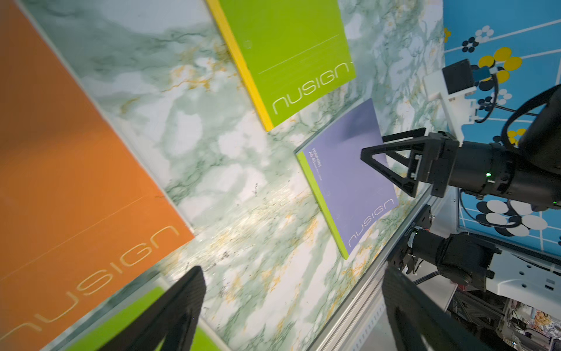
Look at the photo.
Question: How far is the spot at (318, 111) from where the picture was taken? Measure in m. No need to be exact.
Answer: Close to 0.27 m.

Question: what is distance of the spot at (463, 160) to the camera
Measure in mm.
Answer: 227 mm from the camera.

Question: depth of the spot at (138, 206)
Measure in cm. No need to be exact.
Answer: Approximately 16 cm.

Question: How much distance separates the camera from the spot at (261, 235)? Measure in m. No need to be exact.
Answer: The depth is 0.24 m.

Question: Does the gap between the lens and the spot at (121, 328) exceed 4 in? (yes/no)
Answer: yes

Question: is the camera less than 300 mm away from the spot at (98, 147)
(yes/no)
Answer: yes

